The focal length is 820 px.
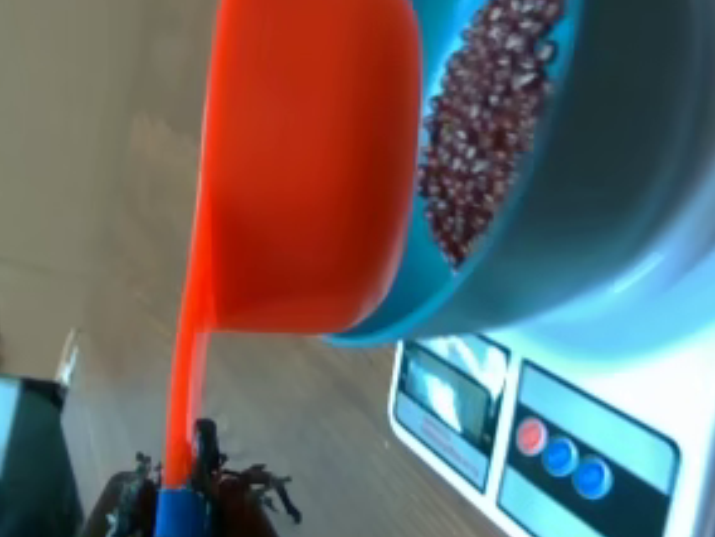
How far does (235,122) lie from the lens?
0.111 metres

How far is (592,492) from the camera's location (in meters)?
0.269

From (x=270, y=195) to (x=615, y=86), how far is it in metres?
0.106

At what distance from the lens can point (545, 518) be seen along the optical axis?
11.34 inches

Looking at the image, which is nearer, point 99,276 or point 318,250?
point 318,250

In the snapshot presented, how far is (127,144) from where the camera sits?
0.973 m

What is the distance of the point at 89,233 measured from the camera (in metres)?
0.989

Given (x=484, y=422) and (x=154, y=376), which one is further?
(x=154, y=376)

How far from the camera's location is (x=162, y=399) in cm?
69.0

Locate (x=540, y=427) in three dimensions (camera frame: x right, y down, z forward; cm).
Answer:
(5.9, 5.2, 29.1)

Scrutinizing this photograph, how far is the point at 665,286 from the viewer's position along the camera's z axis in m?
0.247

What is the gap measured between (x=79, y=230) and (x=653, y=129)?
0.880m

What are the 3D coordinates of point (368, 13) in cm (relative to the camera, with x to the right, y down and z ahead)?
(0.1, -3.7, 11.8)

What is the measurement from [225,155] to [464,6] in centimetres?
23.0

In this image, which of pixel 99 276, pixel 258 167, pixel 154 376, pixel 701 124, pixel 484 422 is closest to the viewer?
pixel 258 167

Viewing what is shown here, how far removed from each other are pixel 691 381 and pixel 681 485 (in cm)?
2.8

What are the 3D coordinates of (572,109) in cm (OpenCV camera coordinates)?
(4.4, -3.4, 18.2)

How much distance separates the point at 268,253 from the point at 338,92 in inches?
0.97

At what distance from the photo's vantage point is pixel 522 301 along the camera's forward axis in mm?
225

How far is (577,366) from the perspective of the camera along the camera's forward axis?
0.277 metres

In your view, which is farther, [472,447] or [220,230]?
[472,447]

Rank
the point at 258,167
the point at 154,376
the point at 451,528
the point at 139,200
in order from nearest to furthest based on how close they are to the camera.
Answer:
the point at 258,167
the point at 451,528
the point at 154,376
the point at 139,200
